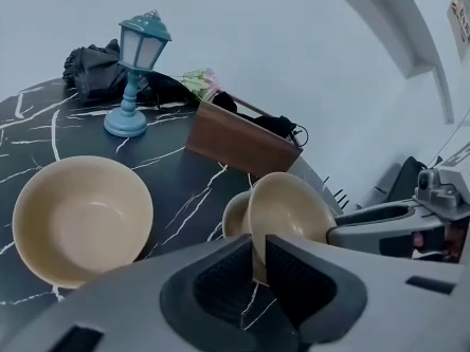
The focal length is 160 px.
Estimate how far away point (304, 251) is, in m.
0.078
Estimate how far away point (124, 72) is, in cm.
26.2
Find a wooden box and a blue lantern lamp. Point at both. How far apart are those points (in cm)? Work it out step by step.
Wooden box: pixel (239, 135), depth: about 26.5 cm
Blue lantern lamp: pixel (132, 74), depth: about 18.2 cm
Difference across the image: about 17.5 cm
Depth difference = 26.5 - 18.2 = 8.3 cm
Total distance = sqrt(difference across the image^2 + depth difference^2) = sqrt(17.5^2 + 8.3^2) = 19.4 cm
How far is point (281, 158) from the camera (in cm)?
29.8
